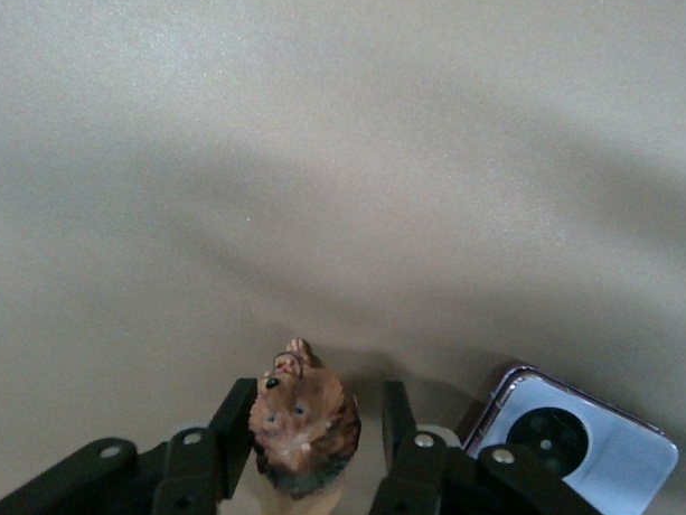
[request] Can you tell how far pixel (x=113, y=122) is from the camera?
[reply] About 17.0 cm
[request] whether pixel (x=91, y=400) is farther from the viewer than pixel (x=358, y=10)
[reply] Yes
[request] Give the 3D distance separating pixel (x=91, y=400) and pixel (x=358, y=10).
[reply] About 19.5 cm
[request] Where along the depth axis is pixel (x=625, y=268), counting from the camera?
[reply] About 16.8 cm
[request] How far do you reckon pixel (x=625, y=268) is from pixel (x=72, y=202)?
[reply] About 22.3 cm
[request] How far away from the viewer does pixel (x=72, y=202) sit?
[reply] About 17.6 cm
